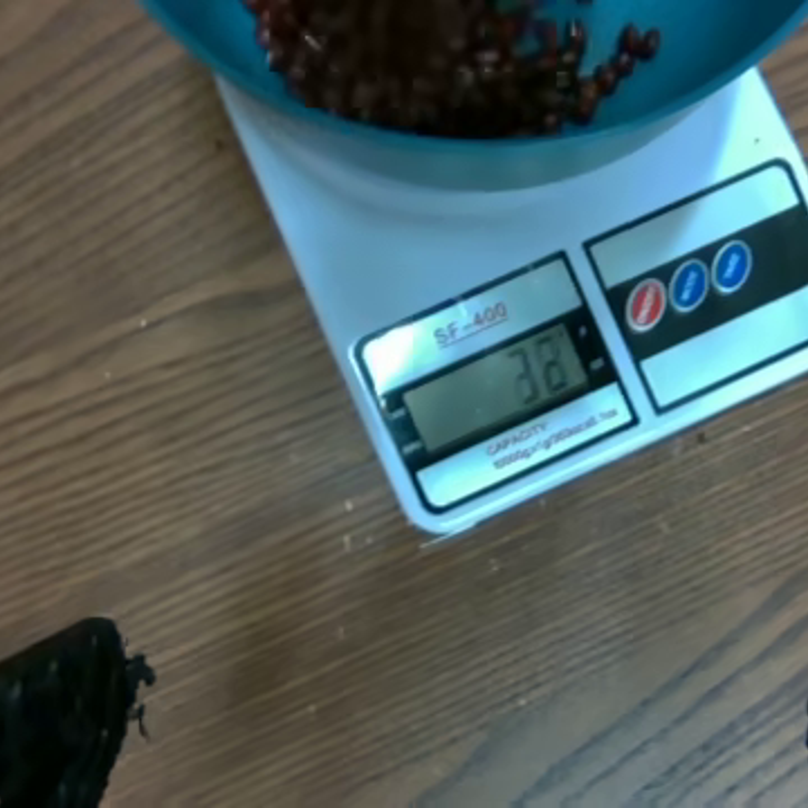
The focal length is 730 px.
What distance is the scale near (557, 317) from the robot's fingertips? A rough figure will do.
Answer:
Distance is 13 centimeters.
